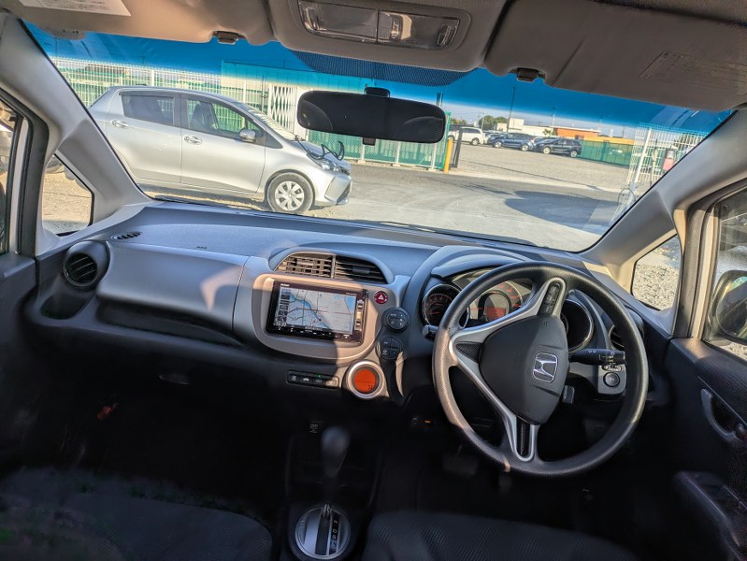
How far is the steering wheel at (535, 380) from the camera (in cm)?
96.0
